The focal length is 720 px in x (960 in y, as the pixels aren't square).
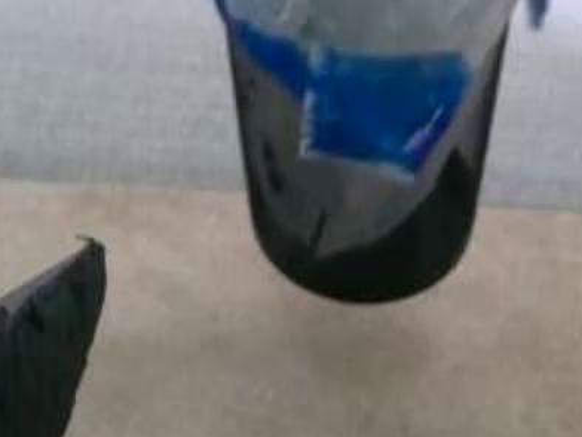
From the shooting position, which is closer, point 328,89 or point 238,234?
point 328,89

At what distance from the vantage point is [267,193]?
487mm

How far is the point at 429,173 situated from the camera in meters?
0.459

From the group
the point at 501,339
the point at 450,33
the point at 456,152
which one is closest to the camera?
the point at 450,33

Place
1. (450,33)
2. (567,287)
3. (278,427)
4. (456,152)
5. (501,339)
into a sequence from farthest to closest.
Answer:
(567,287)
(501,339)
(278,427)
(456,152)
(450,33)

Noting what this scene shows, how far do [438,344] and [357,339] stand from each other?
0.266 feet

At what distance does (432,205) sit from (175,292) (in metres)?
0.313

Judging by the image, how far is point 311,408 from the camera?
0.587 m

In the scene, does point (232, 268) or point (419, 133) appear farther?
point (232, 268)

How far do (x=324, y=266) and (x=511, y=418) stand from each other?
22.6cm

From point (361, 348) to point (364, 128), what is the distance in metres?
0.288

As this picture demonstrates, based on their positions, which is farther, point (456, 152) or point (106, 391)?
point (106, 391)

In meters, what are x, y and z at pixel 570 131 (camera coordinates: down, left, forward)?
(-0.134, -0.574, 1.465)

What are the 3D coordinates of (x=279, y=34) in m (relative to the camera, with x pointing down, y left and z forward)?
(-0.073, 0.005, 0.396)

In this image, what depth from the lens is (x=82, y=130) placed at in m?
1.064

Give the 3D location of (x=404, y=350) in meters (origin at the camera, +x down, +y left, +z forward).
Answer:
(0.093, -0.107, 0.674)

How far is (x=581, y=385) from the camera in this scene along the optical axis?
65.7 cm

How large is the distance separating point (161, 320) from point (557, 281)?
46.0 centimetres

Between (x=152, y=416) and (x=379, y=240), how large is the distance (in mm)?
209

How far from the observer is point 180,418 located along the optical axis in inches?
22.01

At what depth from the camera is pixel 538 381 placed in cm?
65.8

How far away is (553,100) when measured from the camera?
1.639m

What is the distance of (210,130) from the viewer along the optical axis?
3.707 ft
